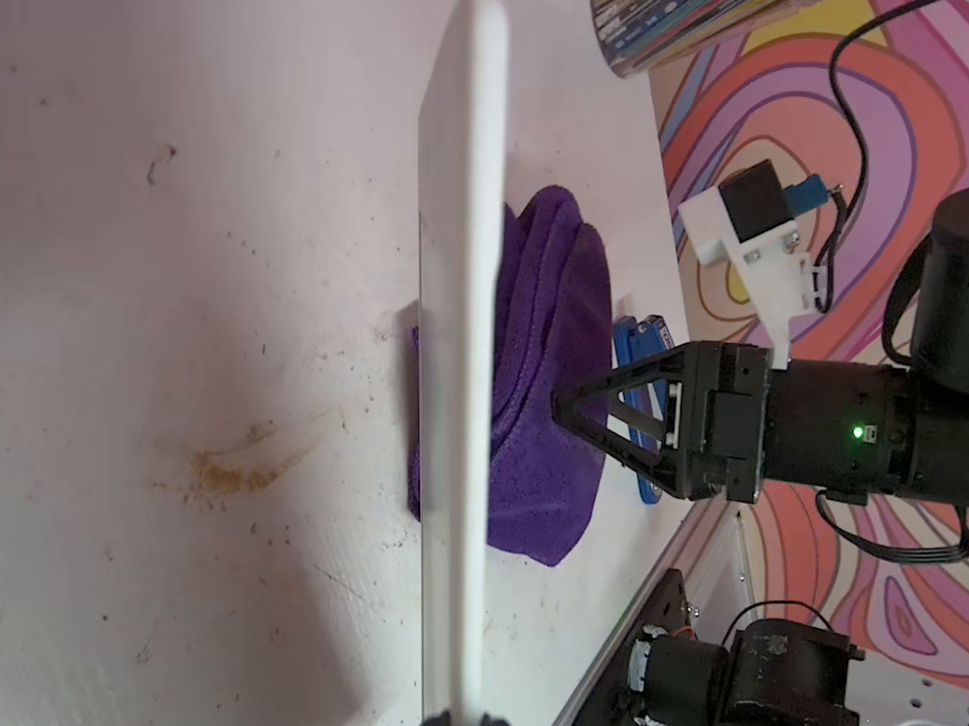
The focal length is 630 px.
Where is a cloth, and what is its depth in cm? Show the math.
Position in the image: (535, 472)
Endpoints: (544, 563), (558, 186)
Size in pixels = √((558 − 544)² + (563 − 186)²) = 377 px
Actual size ≈ 20.1 cm
Depth = focal length × actual size / size in pixels = 630 × 20.1 / 377 = 33.6 cm
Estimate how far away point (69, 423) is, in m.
0.200
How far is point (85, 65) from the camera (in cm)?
20.7
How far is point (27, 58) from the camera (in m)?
0.194
